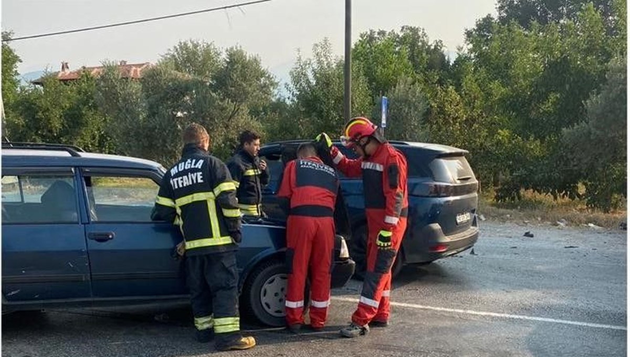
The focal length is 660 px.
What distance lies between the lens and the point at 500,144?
21.2 metres

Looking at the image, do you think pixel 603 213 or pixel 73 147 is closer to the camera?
pixel 73 147

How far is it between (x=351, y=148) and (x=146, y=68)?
2350cm

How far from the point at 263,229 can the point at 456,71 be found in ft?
103

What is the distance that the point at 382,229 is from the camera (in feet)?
17.7

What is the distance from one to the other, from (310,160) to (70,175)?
1945 mm

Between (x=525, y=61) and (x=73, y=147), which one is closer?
(x=73, y=147)

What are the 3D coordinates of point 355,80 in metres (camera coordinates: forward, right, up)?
(23.44, 1.43, 3.51)

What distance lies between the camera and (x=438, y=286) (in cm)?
732

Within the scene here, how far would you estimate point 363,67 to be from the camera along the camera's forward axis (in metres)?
29.7

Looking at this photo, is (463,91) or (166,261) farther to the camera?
(463,91)

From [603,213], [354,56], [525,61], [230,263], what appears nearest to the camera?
[230,263]

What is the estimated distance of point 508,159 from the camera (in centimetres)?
2050

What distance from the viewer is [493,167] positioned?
21.0 m

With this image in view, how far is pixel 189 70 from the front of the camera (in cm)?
2855

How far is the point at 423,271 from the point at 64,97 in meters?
34.6

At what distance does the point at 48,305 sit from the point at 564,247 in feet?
26.0

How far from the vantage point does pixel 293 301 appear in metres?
5.41

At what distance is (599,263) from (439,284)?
2.83m

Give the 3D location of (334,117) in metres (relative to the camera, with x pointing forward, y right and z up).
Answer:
(22.72, 0.66, 2.10)

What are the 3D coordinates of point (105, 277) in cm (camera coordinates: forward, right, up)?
(509, -162, -77)

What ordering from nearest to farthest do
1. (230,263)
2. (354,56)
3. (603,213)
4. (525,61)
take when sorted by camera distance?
(230,263)
(603,213)
(525,61)
(354,56)

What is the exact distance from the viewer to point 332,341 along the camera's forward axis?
5.28 meters
